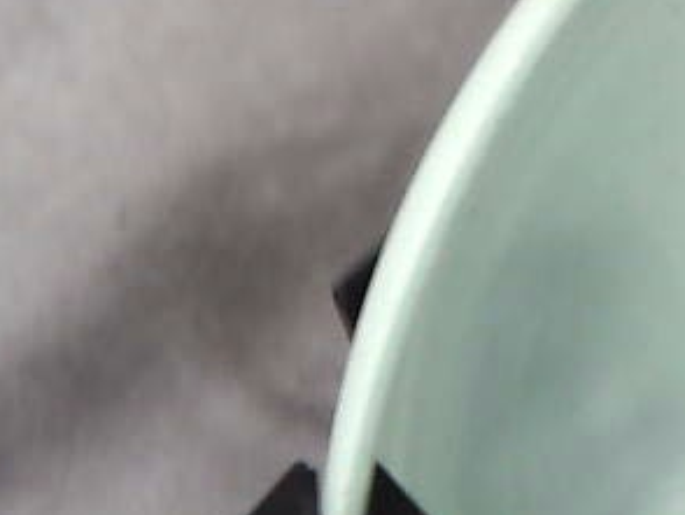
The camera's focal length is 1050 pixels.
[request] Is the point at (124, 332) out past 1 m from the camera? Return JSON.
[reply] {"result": false}
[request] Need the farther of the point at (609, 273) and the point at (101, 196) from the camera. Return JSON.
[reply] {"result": "point at (101, 196)"}
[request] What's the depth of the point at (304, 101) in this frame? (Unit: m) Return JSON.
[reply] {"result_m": 0.544}
